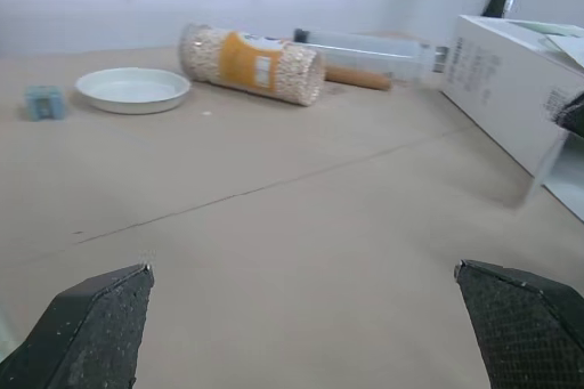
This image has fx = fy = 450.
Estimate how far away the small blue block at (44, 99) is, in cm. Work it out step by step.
True size: about 2.9 cm
Edges: (44, 85), (45, 118)
Size in pixels = sqrt((45 - 44)^2 + (118 - 85)^2) = 33 px
Depth = focal length * true size / size in pixels = 450 * 2.9 / 33 = 39.5 cm
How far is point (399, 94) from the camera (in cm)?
52.4
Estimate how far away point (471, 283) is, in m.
0.097
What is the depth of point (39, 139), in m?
0.342
